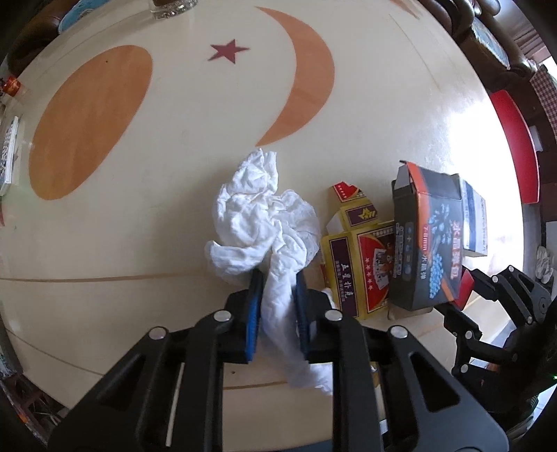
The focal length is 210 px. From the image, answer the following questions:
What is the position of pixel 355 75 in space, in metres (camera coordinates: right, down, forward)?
(0.071, -0.135, 0.152)

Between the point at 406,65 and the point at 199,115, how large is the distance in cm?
23.2

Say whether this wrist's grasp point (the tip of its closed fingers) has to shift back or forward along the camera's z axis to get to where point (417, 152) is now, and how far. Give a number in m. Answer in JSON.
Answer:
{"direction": "forward", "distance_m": 0.024}

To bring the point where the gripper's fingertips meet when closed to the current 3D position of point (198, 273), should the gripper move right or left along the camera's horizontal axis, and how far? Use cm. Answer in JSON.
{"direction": "left", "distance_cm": 5.2}

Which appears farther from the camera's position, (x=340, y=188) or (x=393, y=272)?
(x=340, y=188)

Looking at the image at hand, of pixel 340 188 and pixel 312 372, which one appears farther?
pixel 340 188

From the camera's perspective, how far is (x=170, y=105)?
0.439 feet

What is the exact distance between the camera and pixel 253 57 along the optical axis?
0.469 feet

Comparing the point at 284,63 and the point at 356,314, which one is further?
the point at 284,63

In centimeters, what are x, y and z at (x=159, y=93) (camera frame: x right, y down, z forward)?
(-9.8, -10.8, 13.3)

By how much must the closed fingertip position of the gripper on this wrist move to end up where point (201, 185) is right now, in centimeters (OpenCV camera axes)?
(-5.1, -6.0, 0.3)

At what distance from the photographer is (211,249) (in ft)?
0.33

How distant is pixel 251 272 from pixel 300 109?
0.12 meters

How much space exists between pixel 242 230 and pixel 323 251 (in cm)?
5.3

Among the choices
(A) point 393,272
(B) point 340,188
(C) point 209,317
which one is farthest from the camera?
(B) point 340,188

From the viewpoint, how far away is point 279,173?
0.459ft

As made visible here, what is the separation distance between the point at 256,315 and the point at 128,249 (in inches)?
4.27

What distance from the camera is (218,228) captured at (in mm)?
111

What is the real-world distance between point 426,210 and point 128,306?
0.698 feet

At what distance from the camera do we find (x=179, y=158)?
0.13m

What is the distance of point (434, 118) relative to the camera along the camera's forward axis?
0.530 ft

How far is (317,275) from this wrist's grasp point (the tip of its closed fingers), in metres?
0.03

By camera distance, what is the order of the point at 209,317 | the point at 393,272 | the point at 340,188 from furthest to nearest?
the point at 340,188 > the point at 393,272 > the point at 209,317

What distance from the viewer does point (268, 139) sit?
0.460 ft

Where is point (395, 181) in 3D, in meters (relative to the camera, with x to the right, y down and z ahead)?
(0.083, -0.030, 0.133)

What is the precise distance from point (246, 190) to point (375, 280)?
9.7 centimetres

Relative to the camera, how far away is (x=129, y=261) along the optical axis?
4.93 inches
